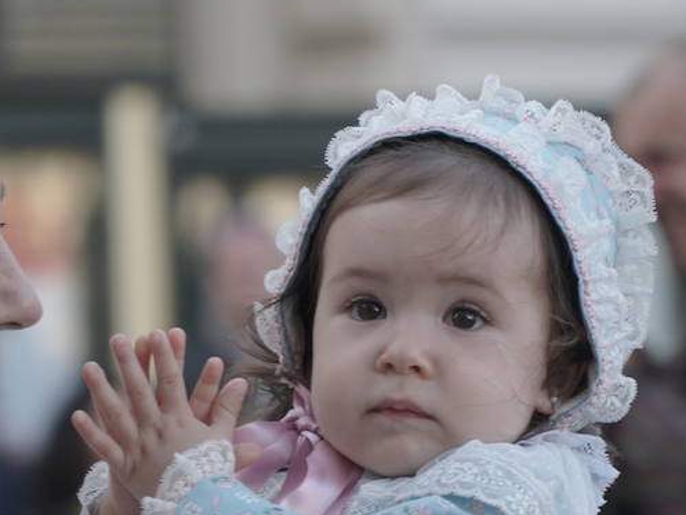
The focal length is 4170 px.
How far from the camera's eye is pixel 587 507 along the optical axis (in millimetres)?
4610

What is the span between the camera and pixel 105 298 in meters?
15.2

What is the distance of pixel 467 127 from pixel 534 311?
0.78 ft

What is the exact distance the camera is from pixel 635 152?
9859 millimetres

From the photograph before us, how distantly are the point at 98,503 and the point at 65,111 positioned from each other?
1044 cm

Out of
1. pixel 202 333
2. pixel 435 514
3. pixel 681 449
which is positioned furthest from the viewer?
pixel 202 333

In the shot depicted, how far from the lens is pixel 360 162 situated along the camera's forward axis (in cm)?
487

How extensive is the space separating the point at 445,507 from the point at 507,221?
1.54 ft

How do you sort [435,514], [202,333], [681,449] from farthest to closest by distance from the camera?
[202,333], [681,449], [435,514]

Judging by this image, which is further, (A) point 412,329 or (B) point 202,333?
(B) point 202,333

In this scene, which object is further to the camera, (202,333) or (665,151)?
(202,333)

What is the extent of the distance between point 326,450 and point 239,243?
7.24 meters

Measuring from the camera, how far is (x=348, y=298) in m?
4.75

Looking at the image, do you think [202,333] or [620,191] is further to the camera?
[202,333]

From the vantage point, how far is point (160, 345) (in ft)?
14.3

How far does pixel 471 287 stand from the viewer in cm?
465

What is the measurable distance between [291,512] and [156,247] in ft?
34.9

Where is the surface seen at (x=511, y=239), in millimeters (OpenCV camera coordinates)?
(190, -20, 4702)

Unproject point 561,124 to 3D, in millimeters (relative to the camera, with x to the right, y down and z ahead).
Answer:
(261, -159, 5002)

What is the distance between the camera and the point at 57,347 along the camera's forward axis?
1484cm

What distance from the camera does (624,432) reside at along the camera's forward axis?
30.2ft

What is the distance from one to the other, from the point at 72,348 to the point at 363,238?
10287mm

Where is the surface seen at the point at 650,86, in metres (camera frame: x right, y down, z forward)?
(0.73, -0.41, 9.95)
